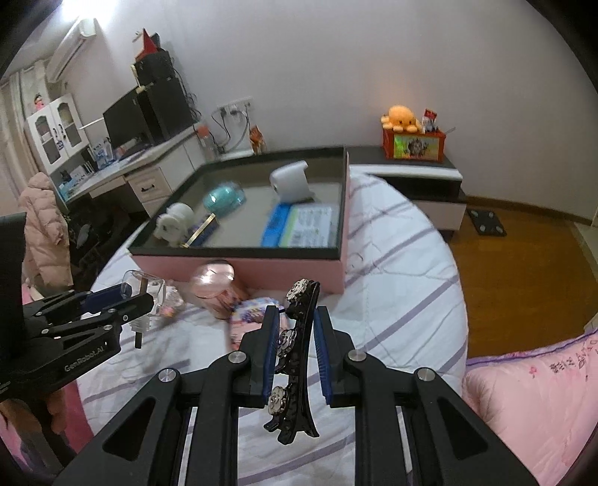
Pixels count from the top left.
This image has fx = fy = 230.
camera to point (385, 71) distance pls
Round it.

34 inches or so.

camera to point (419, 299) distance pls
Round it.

8 inches or so.

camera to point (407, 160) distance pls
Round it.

41 inches or so.

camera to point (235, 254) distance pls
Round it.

8 inches or so.

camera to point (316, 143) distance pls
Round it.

51 inches or so.

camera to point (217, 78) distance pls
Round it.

41 inches or so.

